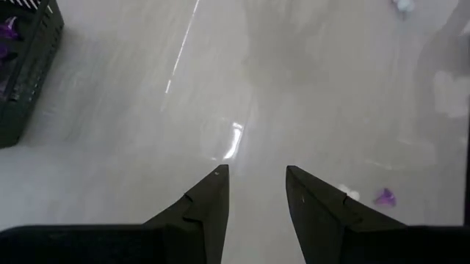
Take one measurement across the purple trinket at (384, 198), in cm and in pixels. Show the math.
Physical size ≈ 2.4 cm
Endpoints: (379, 194), (394, 206)
Apparent size = √((394 − 379)² + (206 − 194)²) = 19 px
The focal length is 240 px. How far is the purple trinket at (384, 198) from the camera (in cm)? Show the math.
Depth = focal length × physical size ÷ apparent size = 240 × 2.4 ÷ 19 = 30.3 cm
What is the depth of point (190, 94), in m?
0.26
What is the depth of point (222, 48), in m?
0.27
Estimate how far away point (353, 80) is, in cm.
30.0
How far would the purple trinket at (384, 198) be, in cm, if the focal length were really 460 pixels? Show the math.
Depth = focal length × physical size ÷ apparent size = 460 × 2.4 ÷ 19 = 58.1 cm
